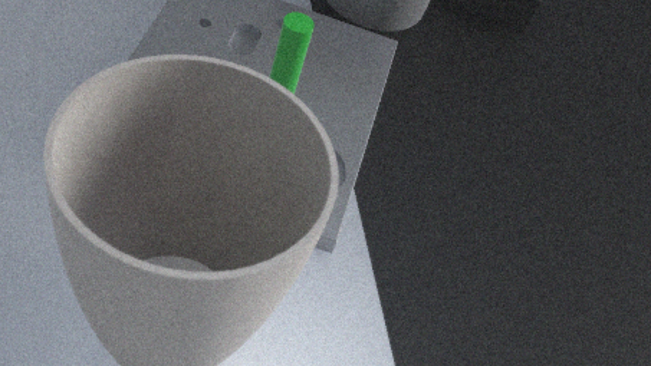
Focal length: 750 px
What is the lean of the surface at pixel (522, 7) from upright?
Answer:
About 0 degrees
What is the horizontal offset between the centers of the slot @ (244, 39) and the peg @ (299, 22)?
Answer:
About 1.8 in
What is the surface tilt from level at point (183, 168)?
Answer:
About 81 degrees
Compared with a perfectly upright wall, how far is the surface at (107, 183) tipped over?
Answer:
About 9 degrees
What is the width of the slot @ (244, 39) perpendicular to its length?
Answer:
About 0.6 in
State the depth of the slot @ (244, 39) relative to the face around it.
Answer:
About 0.2 in
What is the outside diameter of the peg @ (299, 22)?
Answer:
About 0.6 in
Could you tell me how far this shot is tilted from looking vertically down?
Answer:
About 42 degrees
